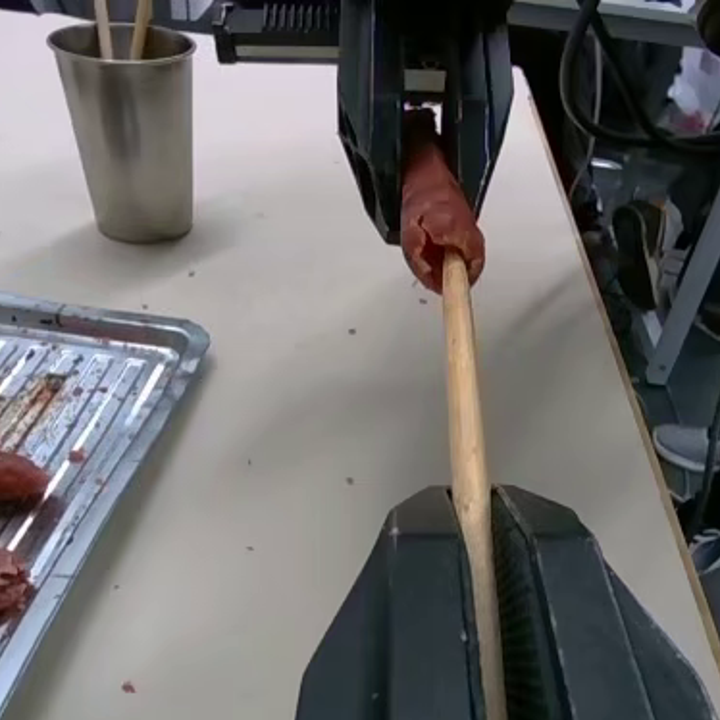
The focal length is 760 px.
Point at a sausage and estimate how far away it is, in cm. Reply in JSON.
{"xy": [437, 216], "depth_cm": 14.3}
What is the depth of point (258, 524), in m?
0.237
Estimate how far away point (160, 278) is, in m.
0.352
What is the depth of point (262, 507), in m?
0.242
